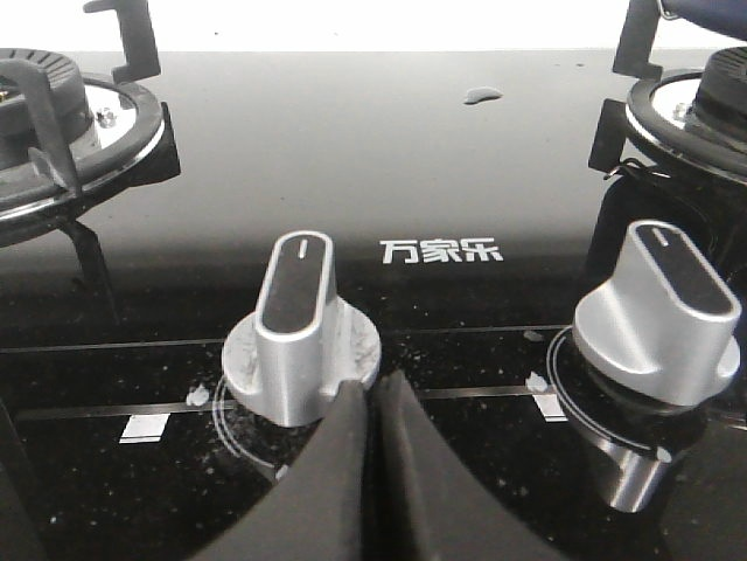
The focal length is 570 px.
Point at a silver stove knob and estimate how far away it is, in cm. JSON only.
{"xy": [305, 341], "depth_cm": 13.0}
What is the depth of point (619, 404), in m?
0.166
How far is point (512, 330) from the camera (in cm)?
19.3
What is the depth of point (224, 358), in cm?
15.5
